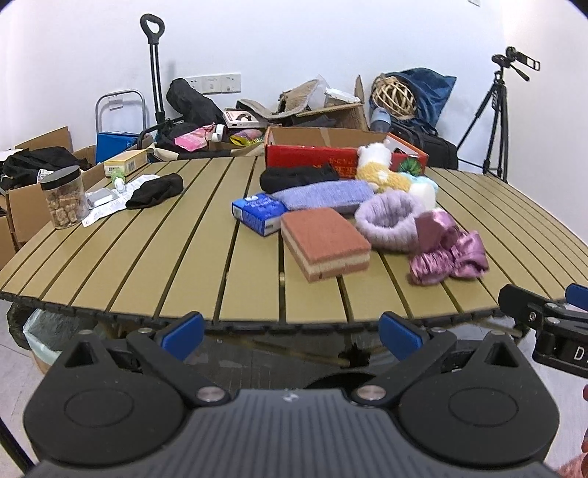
camera range gap the red box seen at [312, 156] over the blue carton seen at [257, 213]:
143 mm
foreground pick, the sponge seen at [325, 242] vs the jar seen at [65, 196]:
The sponge
distance camera to the spot at pixel [159, 227]:
371 mm
real distance the blue carton seen at [257, 213] to the jar seen at [65, 196]:
350 mm
sensor-to-slatted table seen at [154, 257] distance:
305 mm
